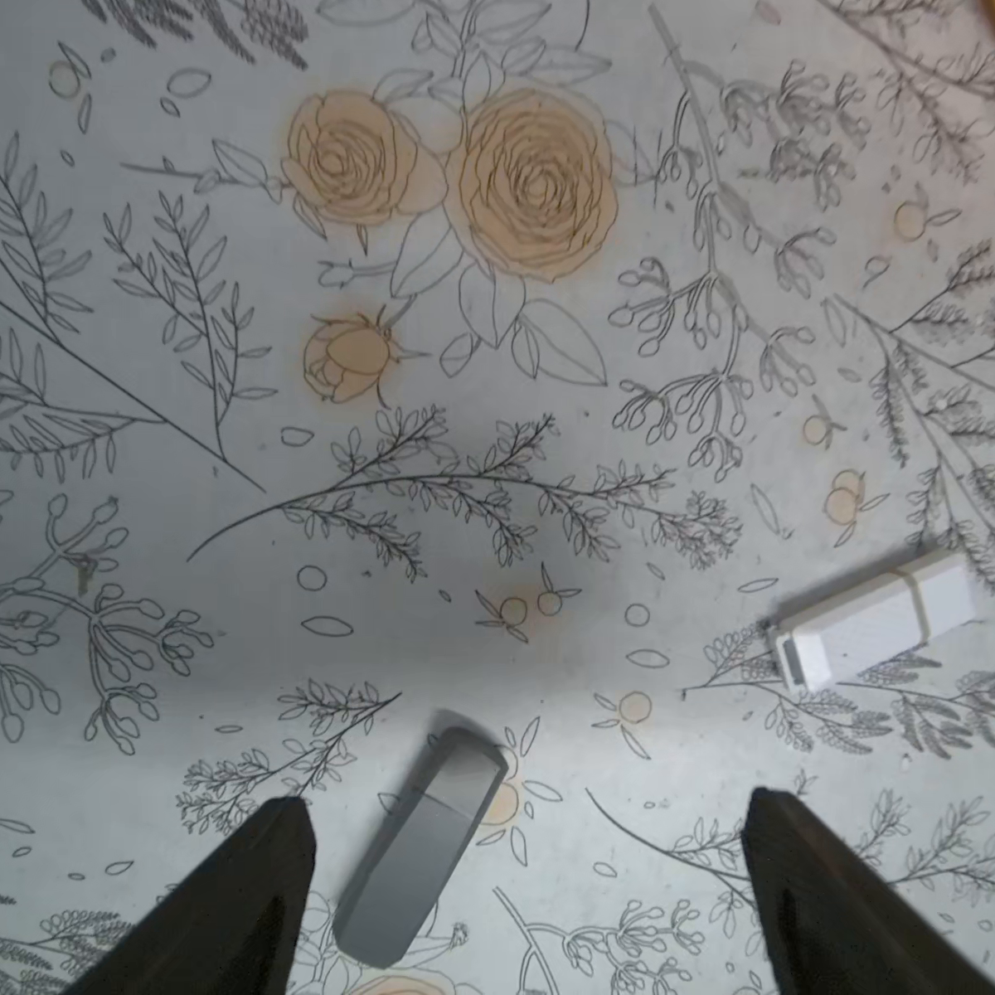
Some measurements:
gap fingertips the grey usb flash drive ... 5.0 centimeters
